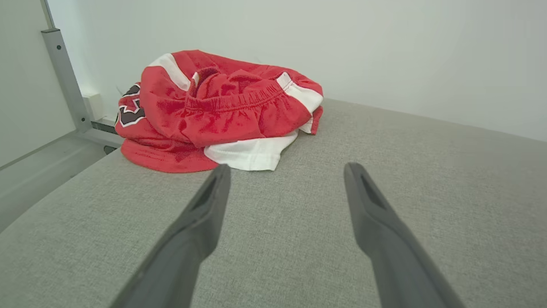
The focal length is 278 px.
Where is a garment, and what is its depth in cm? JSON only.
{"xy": [215, 110], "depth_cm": 31.6}
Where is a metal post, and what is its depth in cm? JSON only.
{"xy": [63, 81], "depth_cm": 79.2}
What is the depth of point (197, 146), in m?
0.300
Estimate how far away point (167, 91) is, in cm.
36.4
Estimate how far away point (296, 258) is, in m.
0.223
